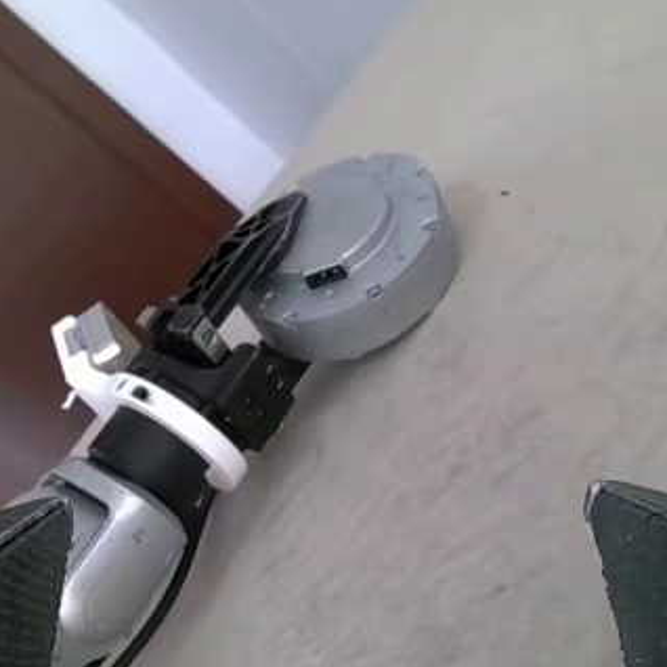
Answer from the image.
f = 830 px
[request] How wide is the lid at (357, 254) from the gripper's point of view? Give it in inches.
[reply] ~2.6 in
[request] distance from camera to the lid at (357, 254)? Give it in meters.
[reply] ~0.327 m
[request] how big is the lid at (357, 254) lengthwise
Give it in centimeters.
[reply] ~9.7 cm
